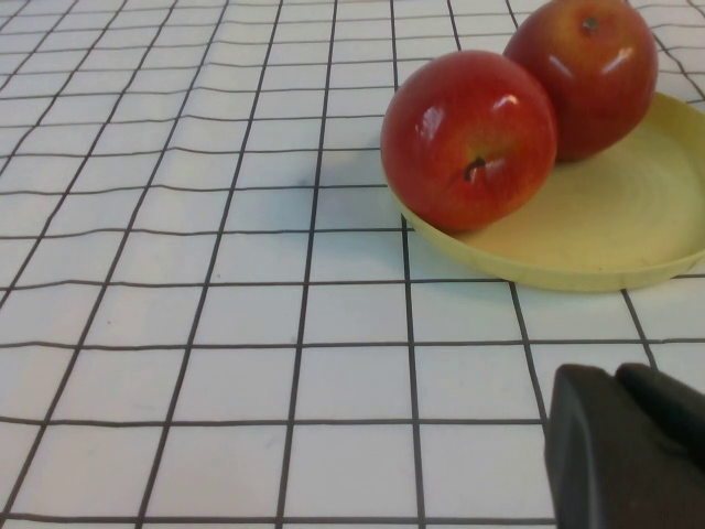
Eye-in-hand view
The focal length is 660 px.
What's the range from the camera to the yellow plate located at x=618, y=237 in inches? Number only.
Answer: 12.9
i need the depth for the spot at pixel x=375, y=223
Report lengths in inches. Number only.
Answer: 13.8
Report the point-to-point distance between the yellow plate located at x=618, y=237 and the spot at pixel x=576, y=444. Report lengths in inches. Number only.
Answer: 10.4
